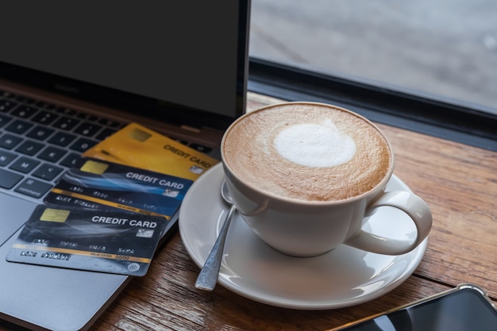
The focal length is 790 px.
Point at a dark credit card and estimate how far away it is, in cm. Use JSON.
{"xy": [89, 240], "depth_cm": 46.1}
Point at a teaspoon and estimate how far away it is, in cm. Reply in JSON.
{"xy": [217, 249], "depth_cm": 44.7}
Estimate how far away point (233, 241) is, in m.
0.46
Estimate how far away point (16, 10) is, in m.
0.56
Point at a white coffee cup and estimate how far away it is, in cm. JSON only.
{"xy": [315, 178], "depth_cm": 43.0}
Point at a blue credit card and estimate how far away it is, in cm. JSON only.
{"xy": [118, 188], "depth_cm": 50.2}
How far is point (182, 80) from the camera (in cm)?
53.3
